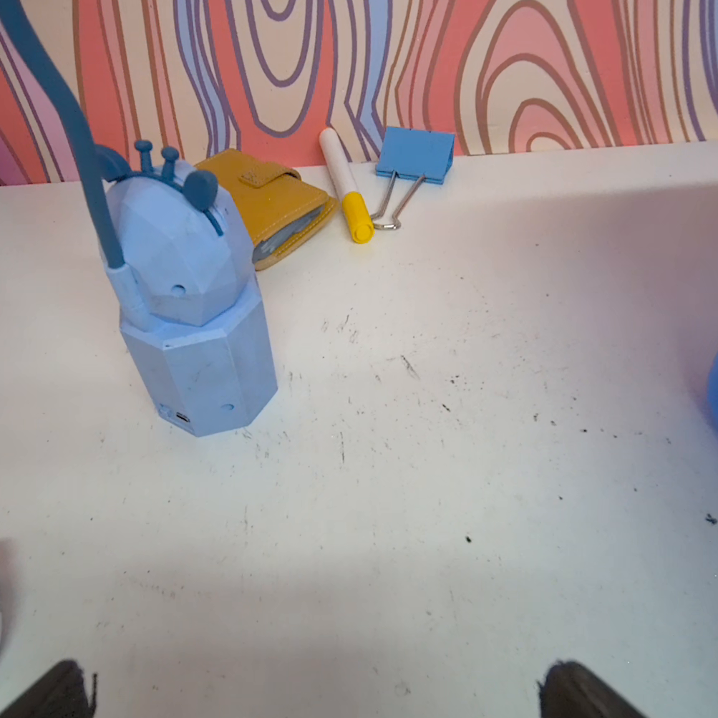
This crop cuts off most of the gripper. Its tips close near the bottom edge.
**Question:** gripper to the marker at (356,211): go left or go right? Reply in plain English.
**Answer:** To center on the marker at (356,211), the arm must translate right.

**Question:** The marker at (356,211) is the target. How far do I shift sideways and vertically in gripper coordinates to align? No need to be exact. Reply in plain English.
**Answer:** To line the gripper up with the marker at (356,211) in its own frame, it should move 3 centimeters right and 6 centimeters up.

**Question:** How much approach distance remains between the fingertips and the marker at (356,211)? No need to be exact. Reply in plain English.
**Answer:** Projected onto the approach axis, the distance from the fingertips to the marker at (356,211) comes to 27 centimeters.

